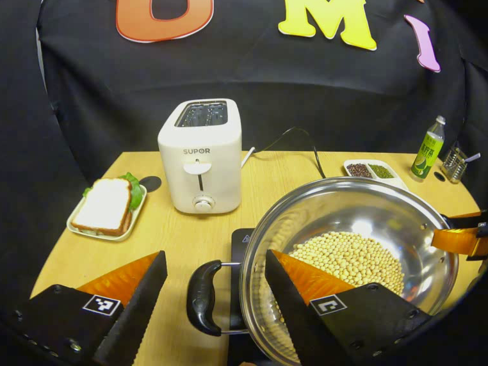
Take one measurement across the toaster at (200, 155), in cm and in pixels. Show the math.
Physical size ≈ 10.5 cm
Endpoints: (161, 157), (240, 155)
Apparent size = √((240 - 161)² + (157 - 155)²) = 79 px
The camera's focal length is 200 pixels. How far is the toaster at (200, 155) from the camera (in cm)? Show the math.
Distance from the camera = focal length × physical size / apparent size = 200 × 10.5 / 79 = 26.6 cm
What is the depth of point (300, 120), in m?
0.548
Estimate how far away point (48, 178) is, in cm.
44.9
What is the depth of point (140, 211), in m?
0.332
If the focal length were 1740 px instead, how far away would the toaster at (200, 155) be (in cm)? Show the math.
Distance from the camera = focal length × physical size / apparent size = 1740 × 10.5 / 79 = 231.3 cm
